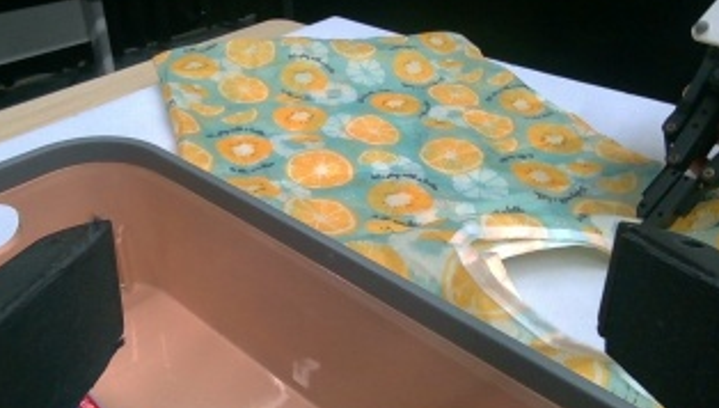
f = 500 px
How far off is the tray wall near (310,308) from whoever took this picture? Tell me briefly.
The distance from the camera to the tray wall near (310,308) is 19.7cm.

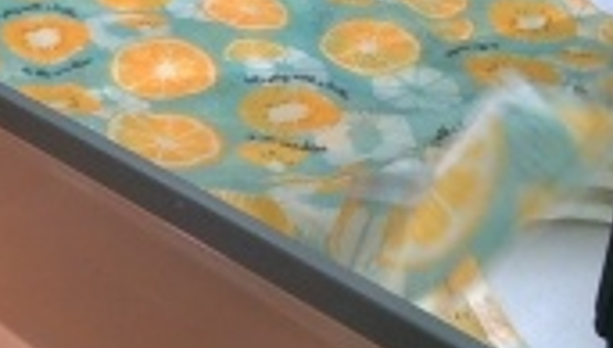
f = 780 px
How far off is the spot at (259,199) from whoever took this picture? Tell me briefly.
The distance from the camera to the spot at (259,199) is 29.2cm.

